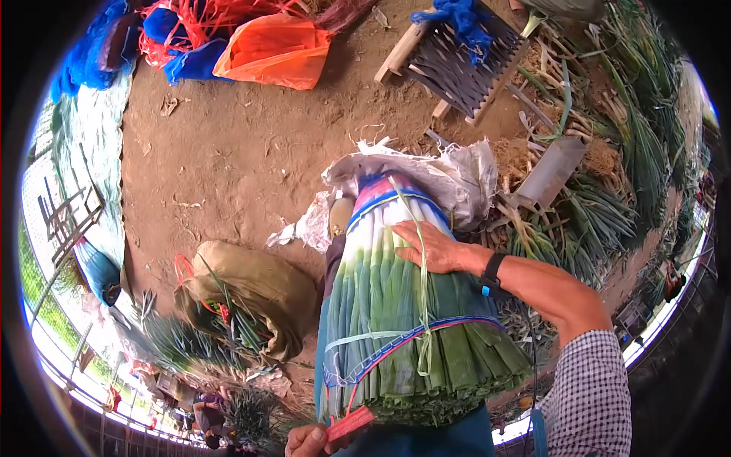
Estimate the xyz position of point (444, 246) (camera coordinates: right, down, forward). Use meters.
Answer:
(0.121, 0.018, 0.405)

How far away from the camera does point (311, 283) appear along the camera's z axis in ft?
3.333

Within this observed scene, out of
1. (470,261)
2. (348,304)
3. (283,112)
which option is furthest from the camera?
(283,112)

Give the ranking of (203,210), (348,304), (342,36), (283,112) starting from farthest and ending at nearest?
(203,210), (283,112), (342,36), (348,304)

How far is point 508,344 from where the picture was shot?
0.311 meters

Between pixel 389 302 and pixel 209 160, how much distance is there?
2.628 feet

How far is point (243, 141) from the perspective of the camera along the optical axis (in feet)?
2.186

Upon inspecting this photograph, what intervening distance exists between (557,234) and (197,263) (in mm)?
1649

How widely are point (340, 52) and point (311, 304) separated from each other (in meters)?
1.020

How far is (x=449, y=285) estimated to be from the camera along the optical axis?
393 millimetres

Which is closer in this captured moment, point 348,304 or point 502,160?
point 348,304

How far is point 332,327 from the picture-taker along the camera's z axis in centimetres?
43.6

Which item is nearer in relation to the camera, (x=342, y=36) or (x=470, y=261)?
(x=470, y=261)

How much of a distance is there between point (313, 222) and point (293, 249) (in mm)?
174

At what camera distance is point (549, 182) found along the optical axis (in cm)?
66.9

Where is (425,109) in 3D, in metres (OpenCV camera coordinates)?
(0.158, -0.406, 0.666)

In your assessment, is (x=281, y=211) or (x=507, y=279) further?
(x=281, y=211)

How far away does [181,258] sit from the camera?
2.906ft

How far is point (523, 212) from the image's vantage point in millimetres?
791

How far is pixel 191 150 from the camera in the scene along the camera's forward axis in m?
0.624

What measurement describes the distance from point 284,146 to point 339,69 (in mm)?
313

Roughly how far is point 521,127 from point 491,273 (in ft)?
2.342

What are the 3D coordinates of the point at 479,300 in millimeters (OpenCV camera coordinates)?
(194, 121, 398)
